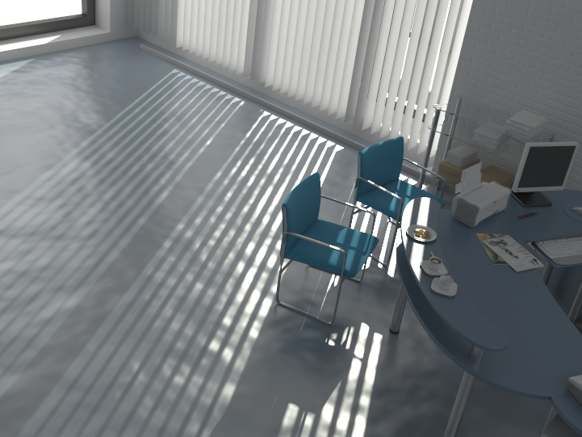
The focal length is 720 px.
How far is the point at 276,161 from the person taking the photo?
6.15 metres

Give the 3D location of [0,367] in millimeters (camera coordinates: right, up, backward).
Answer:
(-1497, -764, -3810)

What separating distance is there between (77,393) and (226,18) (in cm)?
451

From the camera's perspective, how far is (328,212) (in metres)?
5.52

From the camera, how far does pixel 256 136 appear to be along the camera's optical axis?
21.3 ft

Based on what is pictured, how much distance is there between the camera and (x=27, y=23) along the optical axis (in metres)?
7.65

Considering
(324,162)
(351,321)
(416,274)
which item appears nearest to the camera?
(416,274)

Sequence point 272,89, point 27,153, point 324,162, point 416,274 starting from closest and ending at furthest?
1. point 416,274
2. point 27,153
3. point 324,162
4. point 272,89

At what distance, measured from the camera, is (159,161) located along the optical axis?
5.89 m

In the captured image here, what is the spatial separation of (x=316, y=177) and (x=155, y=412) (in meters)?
1.72

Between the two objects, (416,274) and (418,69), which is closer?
(416,274)

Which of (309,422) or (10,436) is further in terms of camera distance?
(309,422)

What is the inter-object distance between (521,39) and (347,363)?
2799 millimetres

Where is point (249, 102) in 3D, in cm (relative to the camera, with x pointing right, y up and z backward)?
(-42, 117, -716)

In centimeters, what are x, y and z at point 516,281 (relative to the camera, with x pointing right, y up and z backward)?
(117, -33, -367)

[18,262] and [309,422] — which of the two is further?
[18,262]

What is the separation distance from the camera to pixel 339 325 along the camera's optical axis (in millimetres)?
4395

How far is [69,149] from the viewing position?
19.3 ft

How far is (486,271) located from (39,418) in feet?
7.68

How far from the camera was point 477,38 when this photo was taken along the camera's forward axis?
5442mm

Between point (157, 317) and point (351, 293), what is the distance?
1.25m

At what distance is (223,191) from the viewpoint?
5.61 m

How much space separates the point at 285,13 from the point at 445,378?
3975mm
